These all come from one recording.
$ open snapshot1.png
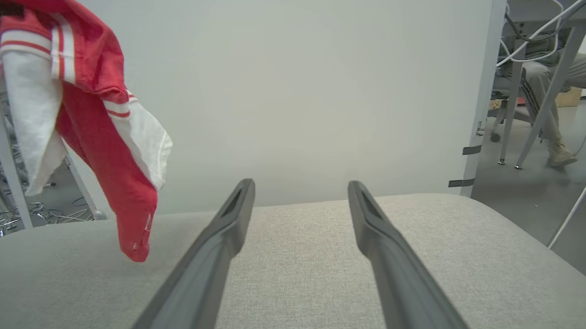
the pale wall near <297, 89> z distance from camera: 56.9 centimeters
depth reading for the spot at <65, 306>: 27.6 centimeters
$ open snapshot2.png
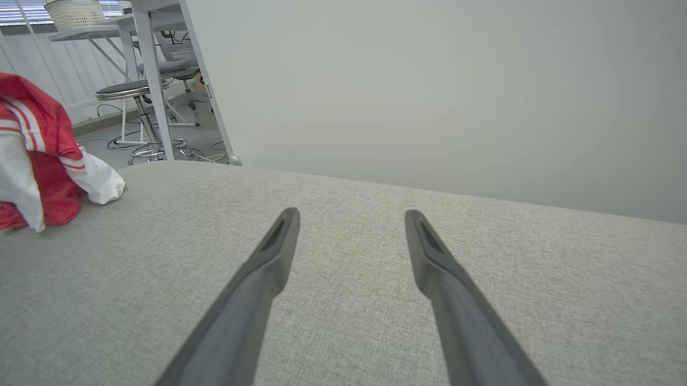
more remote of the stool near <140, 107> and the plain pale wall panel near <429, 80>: the stool
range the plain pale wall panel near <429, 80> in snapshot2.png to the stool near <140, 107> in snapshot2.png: 150.6 centimeters
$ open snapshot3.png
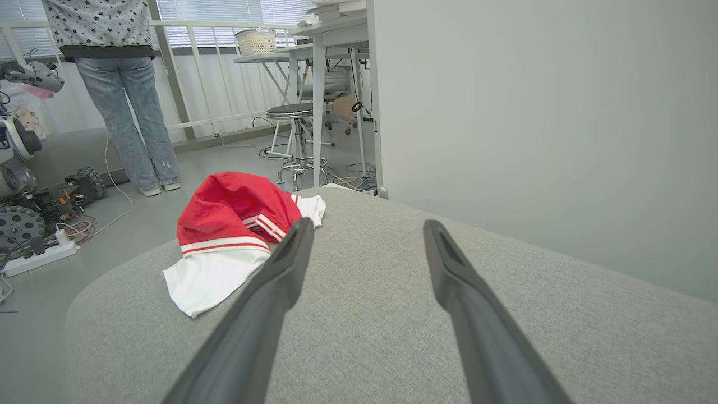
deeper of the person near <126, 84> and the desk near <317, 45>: the person
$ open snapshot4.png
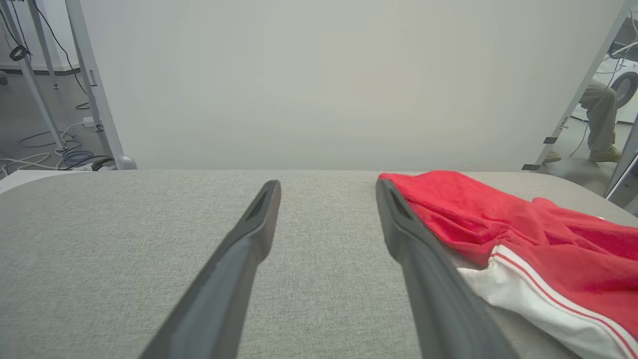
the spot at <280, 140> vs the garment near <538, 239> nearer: the garment near <538, 239>
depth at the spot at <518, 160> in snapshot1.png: 125.8 centimeters
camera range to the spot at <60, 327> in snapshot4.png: 17.0 centimeters
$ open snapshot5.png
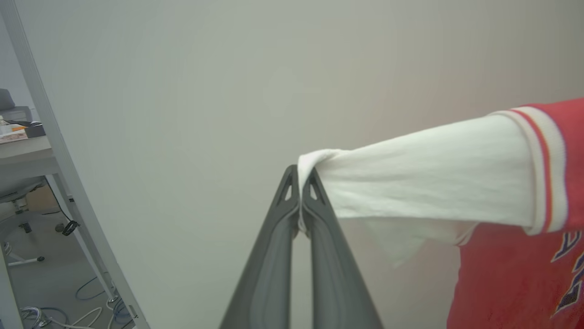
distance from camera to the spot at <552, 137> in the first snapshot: 113.6 centimeters
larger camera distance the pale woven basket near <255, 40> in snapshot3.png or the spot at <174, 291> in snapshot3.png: the pale woven basket near <255, 40> in snapshot3.png
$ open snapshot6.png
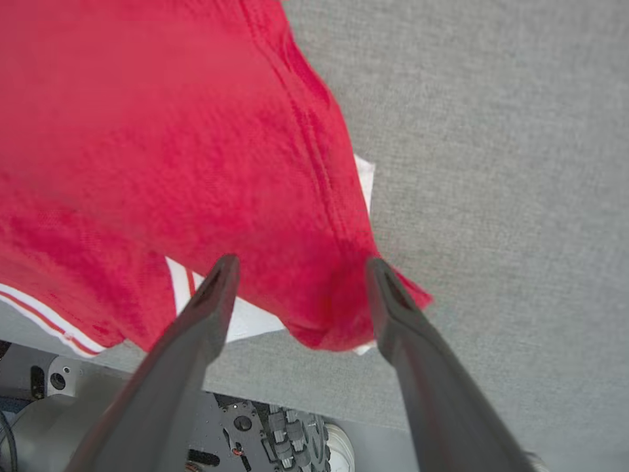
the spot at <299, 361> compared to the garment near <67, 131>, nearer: the garment near <67, 131>
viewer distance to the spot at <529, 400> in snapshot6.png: 19.7 centimeters
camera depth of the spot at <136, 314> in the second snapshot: 19.8 centimeters
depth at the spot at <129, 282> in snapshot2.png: 22.7 centimeters
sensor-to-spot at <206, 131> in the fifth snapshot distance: 31.1 centimeters
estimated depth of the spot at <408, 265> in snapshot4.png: 7.3 centimeters
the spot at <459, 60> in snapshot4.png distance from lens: 55.2 centimeters
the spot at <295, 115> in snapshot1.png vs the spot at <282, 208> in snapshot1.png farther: the spot at <295, 115> in snapshot1.png
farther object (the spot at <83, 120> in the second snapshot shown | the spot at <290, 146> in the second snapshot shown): the spot at <83, 120> in the second snapshot shown
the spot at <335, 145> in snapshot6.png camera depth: 14.2 centimeters
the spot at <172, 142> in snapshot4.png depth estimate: 61.1 centimeters
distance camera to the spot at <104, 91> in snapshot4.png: 53.3 centimeters
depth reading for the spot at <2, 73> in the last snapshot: 12.5 centimeters
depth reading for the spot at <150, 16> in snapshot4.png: 46.3 centimeters
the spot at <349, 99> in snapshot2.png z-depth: 55.3 centimeters
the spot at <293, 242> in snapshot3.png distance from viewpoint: 9.7 centimeters
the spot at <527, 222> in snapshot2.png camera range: 27.1 centimeters
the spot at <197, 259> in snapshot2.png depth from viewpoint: 24.6 centimeters
